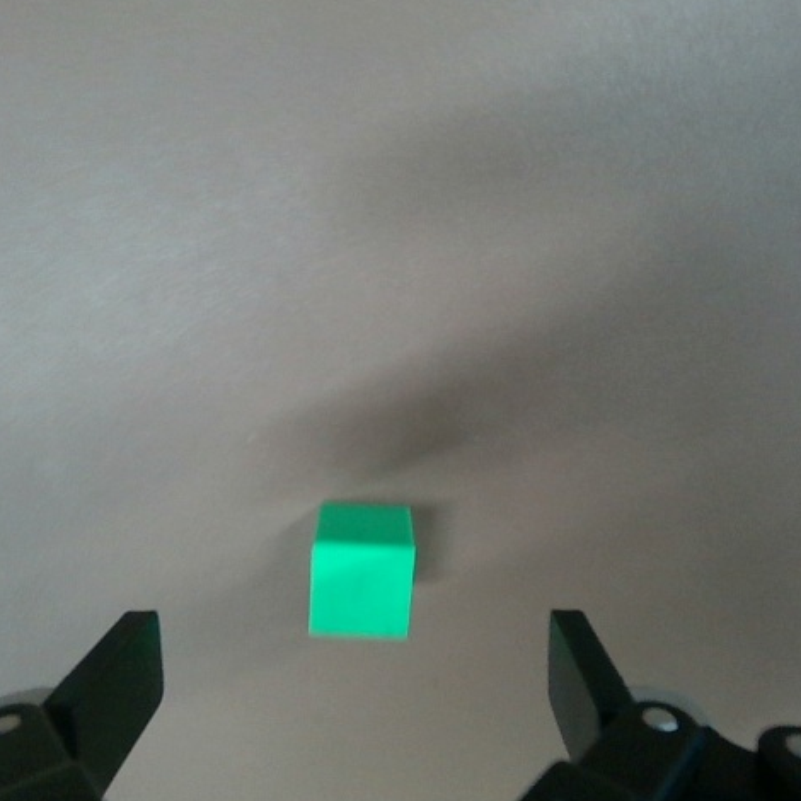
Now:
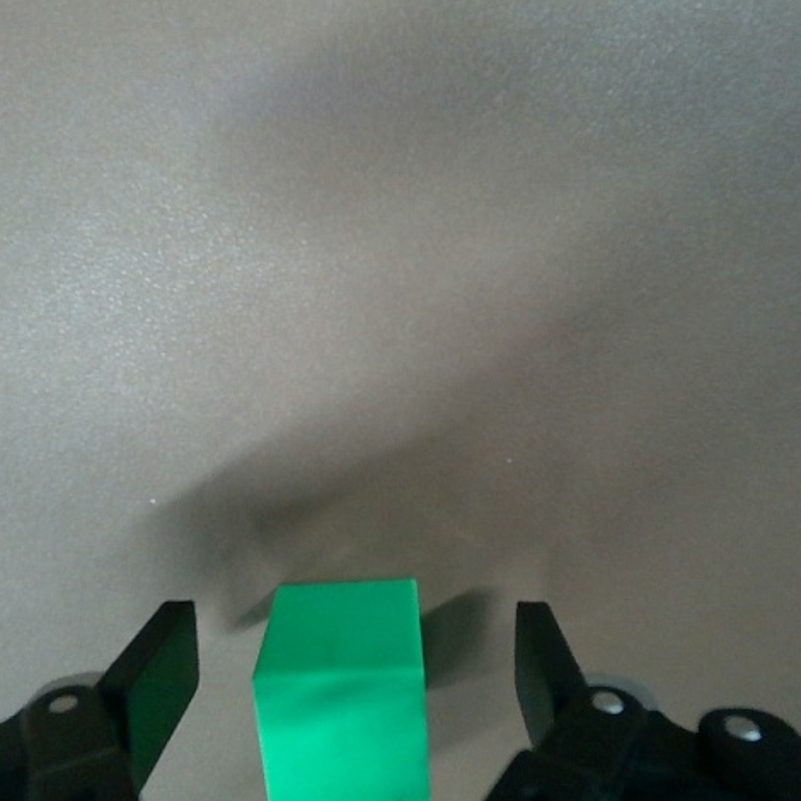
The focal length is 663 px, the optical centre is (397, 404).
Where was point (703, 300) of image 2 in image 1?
[611, 358]
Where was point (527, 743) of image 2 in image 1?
[474, 625]
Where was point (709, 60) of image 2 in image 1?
[628, 225]
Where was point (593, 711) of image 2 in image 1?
on the gripper
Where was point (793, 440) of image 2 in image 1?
[656, 448]
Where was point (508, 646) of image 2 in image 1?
[471, 558]
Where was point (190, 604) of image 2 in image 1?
on the gripper
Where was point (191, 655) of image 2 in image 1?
on the gripper
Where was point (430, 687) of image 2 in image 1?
[418, 580]
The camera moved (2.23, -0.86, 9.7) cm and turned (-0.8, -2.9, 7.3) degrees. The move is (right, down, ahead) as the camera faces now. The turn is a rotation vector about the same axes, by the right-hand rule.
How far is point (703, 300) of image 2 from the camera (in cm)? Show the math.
Match in image 1: (611, 358)
Lens distortion: small
With the camera's turn undone = (611, 358) rotated by (0.8, 2.9, -7.3) degrees = (641, 318)
Parallax in x = 641 - 703 = -62 px
Pixels from centre = 641 - 397 = 244 px
Depth = (focal length * move right - pixels from centre * move ahead) / parallax = (663 * 2.23 - 244 * 9.7) / (-62) = (1478.49 - 2366.8) / (-62) = -888.31 / (-62) = 14.3 cm
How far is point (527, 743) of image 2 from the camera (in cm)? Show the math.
Match in image 1: (474, 625)
Lens distortion: small
With the camera's turn undone = (474, 625) rotated by (0.8, 2.9, -7.3) degrees = (535, 603)
Parallax in y = 603 - 743 = -140 px
Pixels from centre = 603 - 404 = 199 px
Depth = (focal length * move down - pixels from centre * move ahead) / parallax = (663 * (-0.86) - 199 * 9.7) / (-140) = (-570.18 - 1930.3) / (-140) = -2500.48 / (-140) = 17.9 cm
